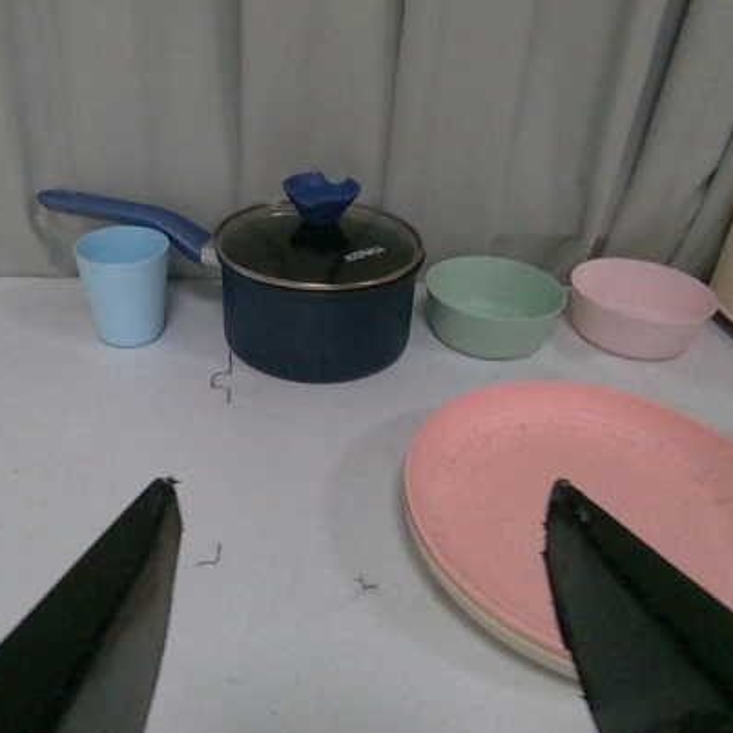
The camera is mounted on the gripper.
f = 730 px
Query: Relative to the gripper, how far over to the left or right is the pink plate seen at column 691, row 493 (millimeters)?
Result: right 250
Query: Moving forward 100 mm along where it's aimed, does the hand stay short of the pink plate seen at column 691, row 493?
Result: Yes
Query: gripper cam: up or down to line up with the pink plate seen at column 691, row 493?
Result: down
